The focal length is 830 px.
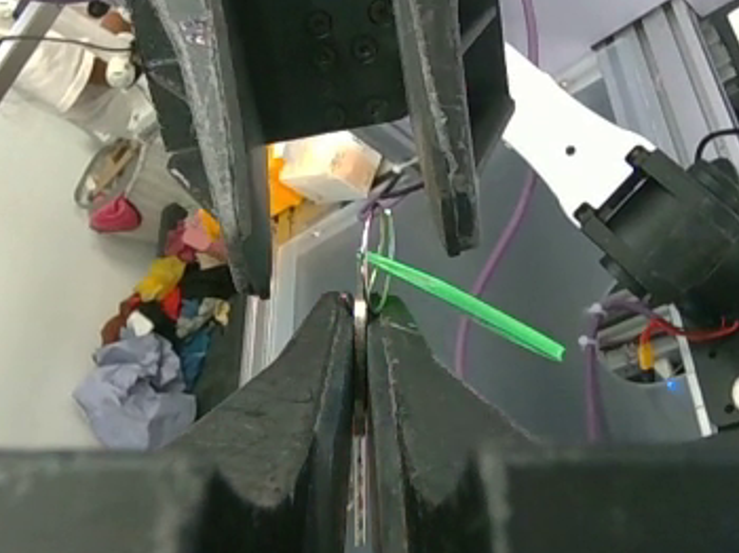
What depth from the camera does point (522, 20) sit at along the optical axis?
74.8cm

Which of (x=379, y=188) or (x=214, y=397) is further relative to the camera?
(x=214, y=397)

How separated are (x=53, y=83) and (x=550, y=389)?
1.143 m

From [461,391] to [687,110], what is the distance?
641 mm

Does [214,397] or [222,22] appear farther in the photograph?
[214,397]

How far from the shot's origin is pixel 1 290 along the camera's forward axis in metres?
2.390

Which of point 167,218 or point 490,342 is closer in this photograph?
point 490,342

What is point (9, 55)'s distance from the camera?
0.832 m

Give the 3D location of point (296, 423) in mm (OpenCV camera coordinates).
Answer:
(-8, 15, 87)

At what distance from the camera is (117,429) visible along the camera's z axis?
238.2cm

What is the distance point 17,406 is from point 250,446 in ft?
7.972

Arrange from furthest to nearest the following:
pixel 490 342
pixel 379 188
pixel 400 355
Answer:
1. pixel 379 188
2. pixel 490 342
3. pixel 400 355

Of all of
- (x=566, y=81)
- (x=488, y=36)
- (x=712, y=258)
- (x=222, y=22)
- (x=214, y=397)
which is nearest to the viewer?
(x=222, y=22)

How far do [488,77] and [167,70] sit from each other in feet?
0.246

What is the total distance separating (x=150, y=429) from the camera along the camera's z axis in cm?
236.9

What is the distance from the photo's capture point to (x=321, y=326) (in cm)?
12.4

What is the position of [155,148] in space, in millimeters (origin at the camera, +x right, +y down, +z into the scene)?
(-668, -400, 2571)

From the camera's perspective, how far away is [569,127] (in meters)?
0.511

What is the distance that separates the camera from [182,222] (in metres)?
2.697

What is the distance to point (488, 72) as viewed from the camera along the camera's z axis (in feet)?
0.637

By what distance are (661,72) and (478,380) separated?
0.310 metres

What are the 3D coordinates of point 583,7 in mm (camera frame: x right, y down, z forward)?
(195, -245, 737)

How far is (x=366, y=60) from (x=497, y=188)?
24.28 inches
